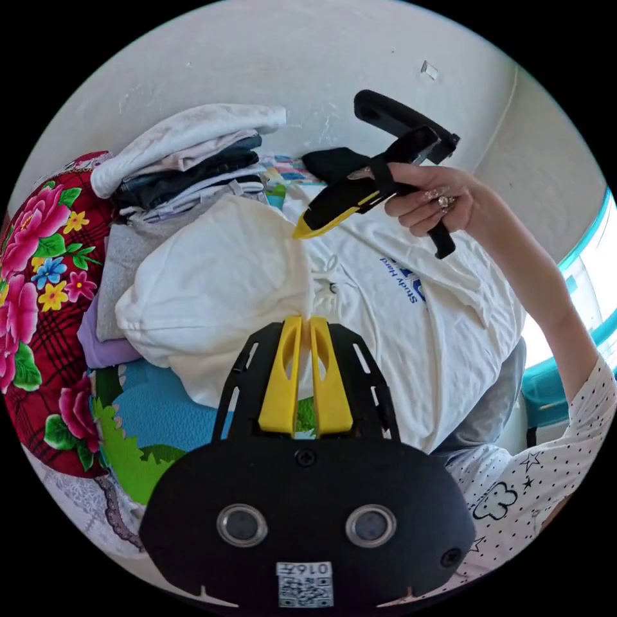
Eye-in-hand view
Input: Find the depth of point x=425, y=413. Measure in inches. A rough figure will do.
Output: 9 in.
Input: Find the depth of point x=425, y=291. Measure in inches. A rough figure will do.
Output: 13 in.
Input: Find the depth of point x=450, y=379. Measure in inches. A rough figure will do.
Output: 10 in.
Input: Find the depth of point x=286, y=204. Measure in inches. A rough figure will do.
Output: 16 in.
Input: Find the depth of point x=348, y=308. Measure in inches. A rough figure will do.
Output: 11 in.
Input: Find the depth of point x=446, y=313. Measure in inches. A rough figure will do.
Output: 12 in.
